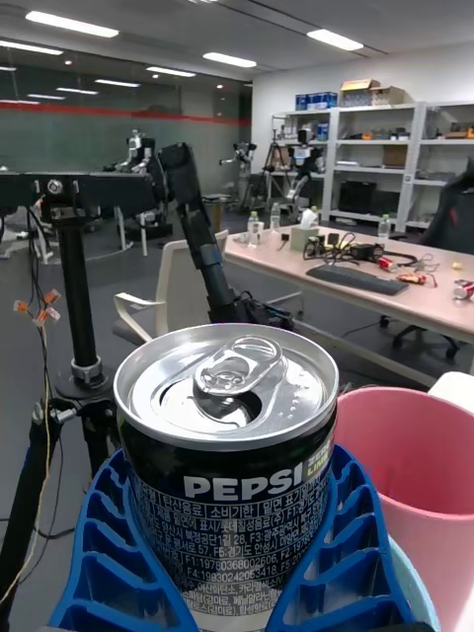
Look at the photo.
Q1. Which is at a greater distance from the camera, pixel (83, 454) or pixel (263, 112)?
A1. Pixel (263, 112)

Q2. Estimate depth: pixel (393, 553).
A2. 0.25 m

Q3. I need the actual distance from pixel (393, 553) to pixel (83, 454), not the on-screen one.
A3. 1.80 m

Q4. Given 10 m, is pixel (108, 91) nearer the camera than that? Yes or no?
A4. Yes

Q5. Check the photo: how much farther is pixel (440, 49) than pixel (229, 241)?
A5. 3.37 m

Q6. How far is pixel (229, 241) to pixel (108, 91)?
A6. 5.69 m

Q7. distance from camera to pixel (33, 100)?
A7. 6.00 m

